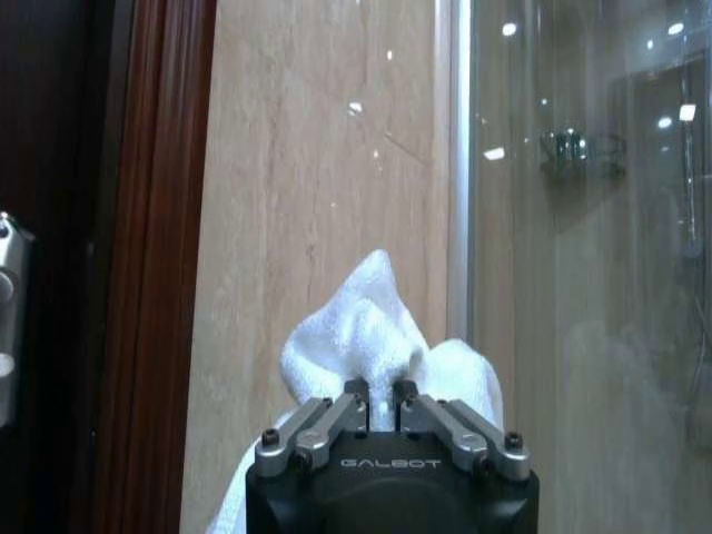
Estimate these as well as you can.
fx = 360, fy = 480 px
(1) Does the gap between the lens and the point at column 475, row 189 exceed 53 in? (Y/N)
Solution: N
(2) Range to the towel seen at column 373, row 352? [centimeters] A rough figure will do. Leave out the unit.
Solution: 20
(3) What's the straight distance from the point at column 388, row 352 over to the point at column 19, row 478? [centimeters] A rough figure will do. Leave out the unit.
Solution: 36
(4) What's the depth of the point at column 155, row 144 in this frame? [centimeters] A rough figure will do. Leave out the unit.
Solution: 32
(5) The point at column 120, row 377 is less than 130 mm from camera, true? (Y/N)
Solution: N
